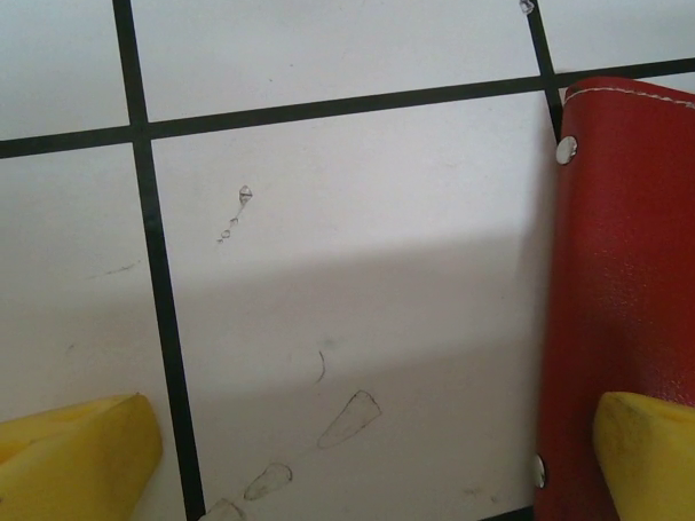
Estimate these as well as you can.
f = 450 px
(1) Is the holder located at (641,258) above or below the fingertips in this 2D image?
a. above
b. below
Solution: a
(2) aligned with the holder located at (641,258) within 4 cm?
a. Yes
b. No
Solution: b
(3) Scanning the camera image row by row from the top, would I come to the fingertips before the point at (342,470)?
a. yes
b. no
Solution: a
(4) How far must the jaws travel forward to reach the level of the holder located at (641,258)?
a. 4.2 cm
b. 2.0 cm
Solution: b
